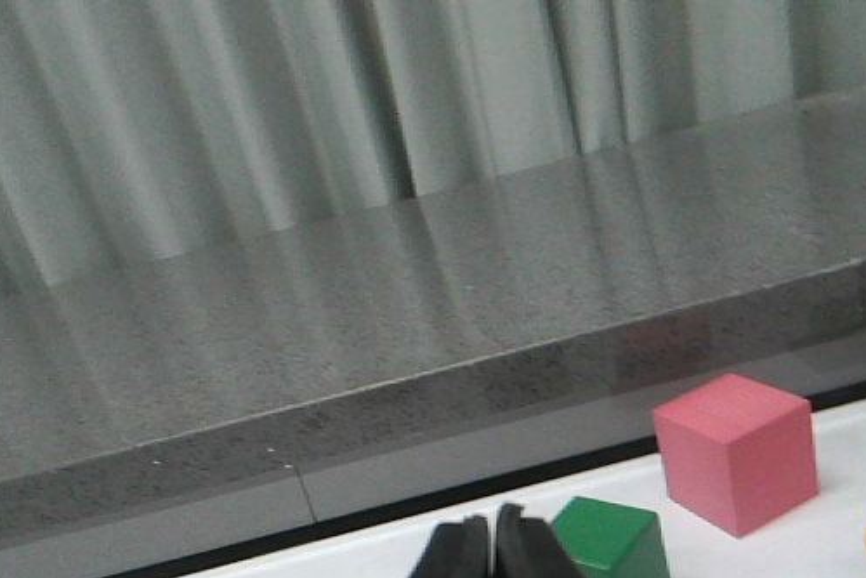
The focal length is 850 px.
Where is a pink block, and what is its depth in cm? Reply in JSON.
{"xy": [736, 446], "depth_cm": 43.8}
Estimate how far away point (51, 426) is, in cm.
59.6
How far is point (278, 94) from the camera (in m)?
1.08
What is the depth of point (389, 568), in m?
0.51
